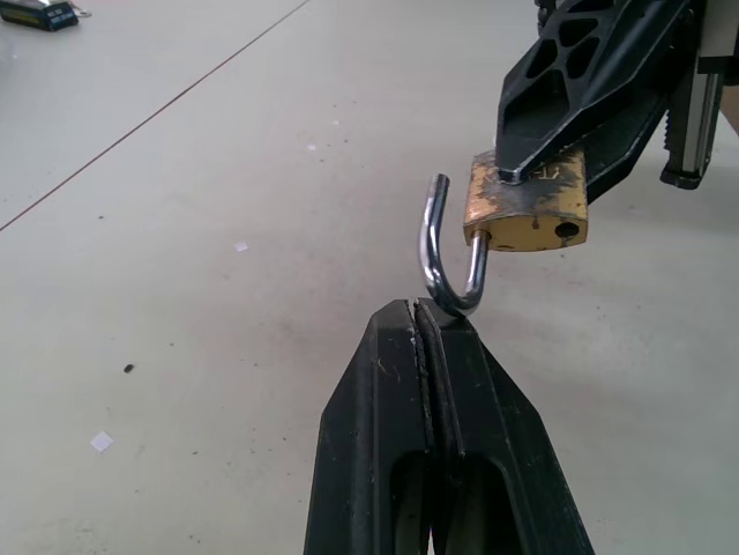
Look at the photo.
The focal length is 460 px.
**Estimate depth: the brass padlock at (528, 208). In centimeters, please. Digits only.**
8.8

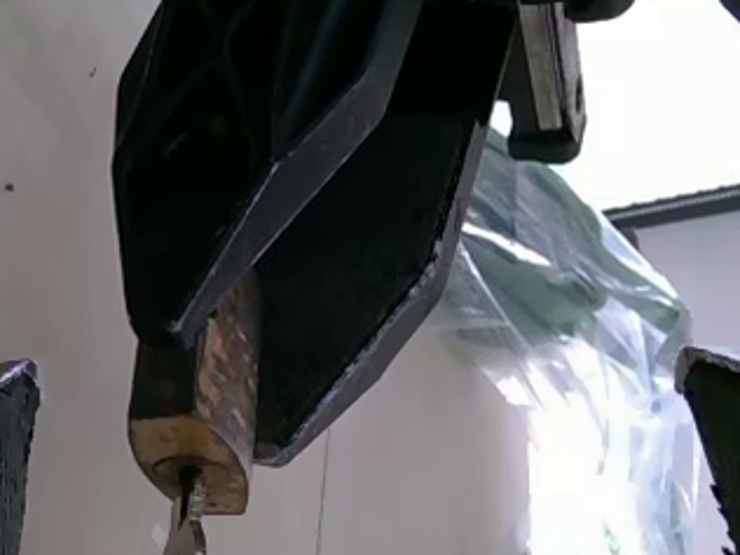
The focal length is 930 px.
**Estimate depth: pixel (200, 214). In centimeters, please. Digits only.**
7.9

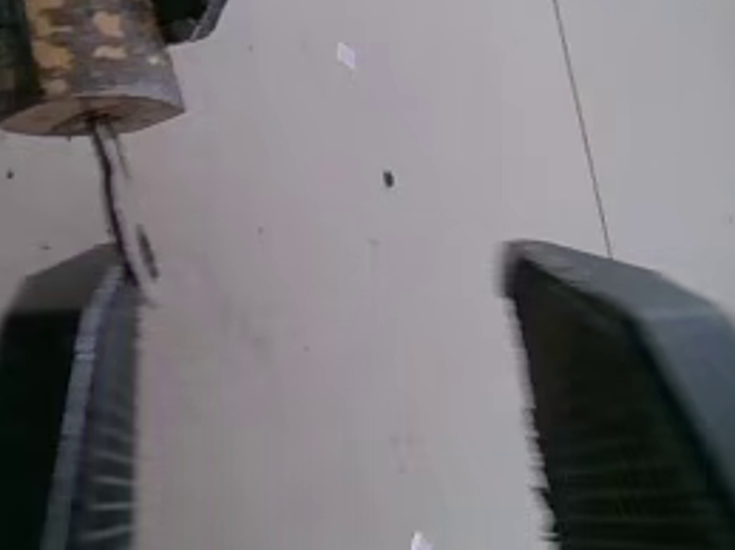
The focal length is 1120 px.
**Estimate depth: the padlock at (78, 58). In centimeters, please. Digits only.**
8.8

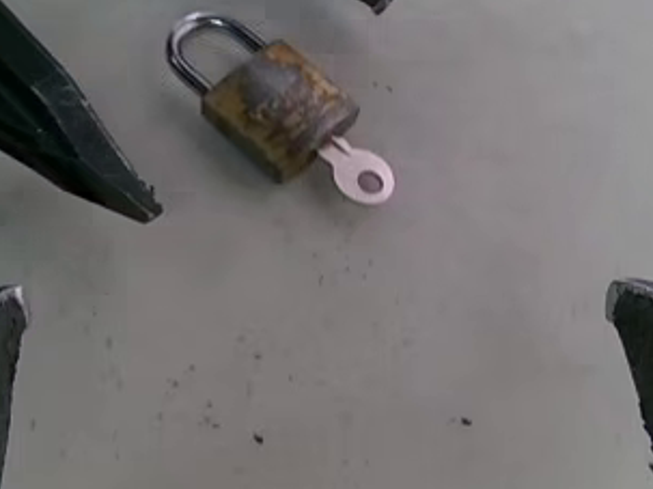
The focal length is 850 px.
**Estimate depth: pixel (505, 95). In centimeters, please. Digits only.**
19.9

